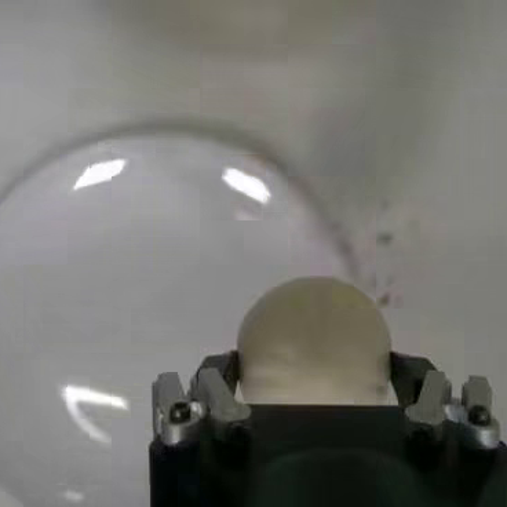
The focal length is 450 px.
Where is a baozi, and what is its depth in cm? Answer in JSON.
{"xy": [312, 340], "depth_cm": 21.1}
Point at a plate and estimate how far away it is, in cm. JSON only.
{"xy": [94, 345], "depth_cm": 36.8}
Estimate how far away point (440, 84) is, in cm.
44.0
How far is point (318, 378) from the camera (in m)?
0.208
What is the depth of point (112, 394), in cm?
36.9
